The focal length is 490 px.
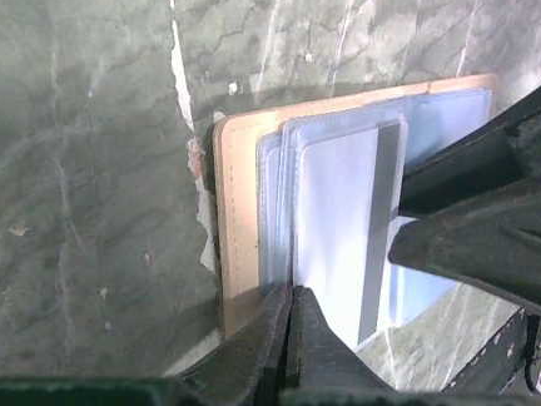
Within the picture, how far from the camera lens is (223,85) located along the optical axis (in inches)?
5.13

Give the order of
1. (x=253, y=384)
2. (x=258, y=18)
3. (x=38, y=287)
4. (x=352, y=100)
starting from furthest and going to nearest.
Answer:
(x=352, y=100) → (x=258, y=18) → (x=38, y=287) → (x=253, y=384)

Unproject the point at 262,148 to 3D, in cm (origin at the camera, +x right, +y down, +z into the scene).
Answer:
(-0.2, -1.5, 13.6)

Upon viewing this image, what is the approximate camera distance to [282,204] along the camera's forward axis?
0.14 m

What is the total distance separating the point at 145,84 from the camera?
0.12m

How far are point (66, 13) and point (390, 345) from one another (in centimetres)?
18.8

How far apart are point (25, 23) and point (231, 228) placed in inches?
2.62

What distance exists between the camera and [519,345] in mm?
367

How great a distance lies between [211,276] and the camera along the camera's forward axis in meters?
0.14

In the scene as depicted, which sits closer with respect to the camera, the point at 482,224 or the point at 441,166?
the point at 482,224

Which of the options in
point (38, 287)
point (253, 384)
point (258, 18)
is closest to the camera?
point (253, 384)

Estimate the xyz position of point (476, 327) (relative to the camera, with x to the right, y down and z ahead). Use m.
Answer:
(0.130, 0.079, 0.296)

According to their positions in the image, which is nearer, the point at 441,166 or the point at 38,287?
the point at 38,287

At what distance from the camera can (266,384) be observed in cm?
7.7

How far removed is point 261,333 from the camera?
100 mm

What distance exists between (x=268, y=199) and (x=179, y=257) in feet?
0.10

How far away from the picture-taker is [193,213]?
0.437ft

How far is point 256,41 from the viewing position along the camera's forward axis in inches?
5.26

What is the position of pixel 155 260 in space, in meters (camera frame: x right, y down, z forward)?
(-0.029, 0.015, 0.129)

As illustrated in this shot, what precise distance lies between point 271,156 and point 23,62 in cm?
6.2

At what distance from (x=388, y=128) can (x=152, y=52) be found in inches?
3.30

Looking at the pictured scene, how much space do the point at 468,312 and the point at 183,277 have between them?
20.8cm

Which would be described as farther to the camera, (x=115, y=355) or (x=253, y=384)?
(x=115, y=355)
